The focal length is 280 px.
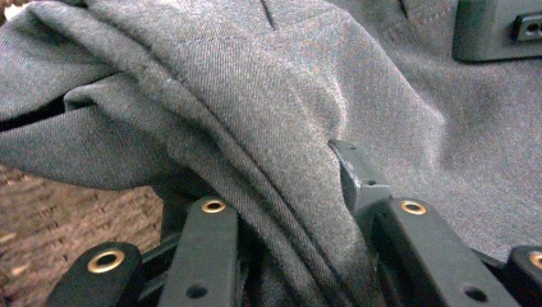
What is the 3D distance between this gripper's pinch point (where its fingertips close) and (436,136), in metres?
0.061

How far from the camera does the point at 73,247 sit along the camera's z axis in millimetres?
175

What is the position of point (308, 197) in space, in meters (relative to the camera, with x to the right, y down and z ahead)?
(0.009, 0.011, 0.068)

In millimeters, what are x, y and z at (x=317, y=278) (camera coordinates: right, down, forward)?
(11, 31, 68)

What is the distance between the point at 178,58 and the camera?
66mm

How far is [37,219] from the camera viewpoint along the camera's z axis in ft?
0.589

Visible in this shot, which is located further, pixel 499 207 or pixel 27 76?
pixel 499 207

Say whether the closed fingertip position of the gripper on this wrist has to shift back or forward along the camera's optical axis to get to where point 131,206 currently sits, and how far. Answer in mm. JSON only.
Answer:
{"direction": "forward", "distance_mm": 77}

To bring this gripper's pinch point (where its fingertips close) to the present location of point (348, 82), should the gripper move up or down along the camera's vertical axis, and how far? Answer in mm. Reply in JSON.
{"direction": "up", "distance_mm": 37}

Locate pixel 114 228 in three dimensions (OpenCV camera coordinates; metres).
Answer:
(-0.104, 0.049, 0.183)

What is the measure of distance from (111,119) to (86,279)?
1.55 inches

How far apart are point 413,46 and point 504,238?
0.084 metres

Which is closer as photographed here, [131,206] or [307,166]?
[307,166]

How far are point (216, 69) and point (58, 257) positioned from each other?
0.180 metres

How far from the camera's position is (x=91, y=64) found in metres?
0.073

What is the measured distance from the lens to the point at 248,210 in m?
0.070

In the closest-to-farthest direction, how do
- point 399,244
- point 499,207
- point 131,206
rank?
point 399,244, point 499,207, point 131,206

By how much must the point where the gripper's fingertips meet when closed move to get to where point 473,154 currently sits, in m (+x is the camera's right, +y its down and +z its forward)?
(0.074, -0.007, 0.001)

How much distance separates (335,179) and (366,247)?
0.063 feet

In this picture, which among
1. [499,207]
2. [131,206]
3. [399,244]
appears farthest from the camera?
[131,206]

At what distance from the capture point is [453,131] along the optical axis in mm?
117

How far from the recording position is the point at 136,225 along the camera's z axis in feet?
0.609

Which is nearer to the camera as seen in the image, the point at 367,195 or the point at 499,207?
the point at 367,195

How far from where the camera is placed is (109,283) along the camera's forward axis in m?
0.054

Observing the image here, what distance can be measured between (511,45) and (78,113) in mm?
143

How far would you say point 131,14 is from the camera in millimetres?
70

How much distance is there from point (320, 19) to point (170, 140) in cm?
8.5
